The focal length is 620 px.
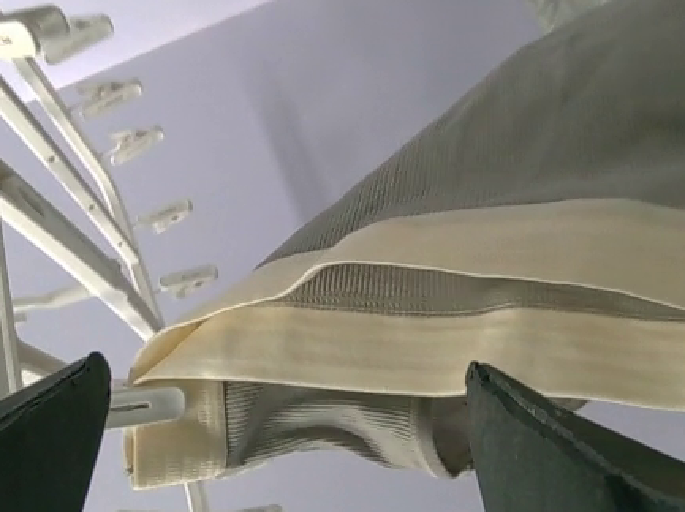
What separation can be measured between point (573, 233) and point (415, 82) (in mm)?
602

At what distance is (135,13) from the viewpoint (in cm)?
76.0

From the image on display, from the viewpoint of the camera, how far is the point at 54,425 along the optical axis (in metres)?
0.114

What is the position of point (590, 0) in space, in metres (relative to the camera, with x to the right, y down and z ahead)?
(0.229, -0.236, 0.600)

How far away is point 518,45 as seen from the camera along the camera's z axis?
0.741m

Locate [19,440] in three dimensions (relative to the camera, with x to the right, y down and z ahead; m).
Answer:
(-0.055, 0.031, 0.100)

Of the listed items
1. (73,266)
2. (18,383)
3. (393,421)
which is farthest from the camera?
(73,266)

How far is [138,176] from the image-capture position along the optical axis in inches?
30.03

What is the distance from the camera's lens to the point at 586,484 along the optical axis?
8.5 cm

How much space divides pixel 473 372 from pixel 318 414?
3.57 inches

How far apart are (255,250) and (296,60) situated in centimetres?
25.0

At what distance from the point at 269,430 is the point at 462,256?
100 millimetres

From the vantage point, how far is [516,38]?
0.745 m

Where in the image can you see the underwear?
[567, 187]

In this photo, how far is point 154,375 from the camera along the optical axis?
21.8cm

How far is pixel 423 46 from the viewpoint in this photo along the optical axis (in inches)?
29.98

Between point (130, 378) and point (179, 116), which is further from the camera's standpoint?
point (179, 116)

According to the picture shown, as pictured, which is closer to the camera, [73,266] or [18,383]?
[18,383]
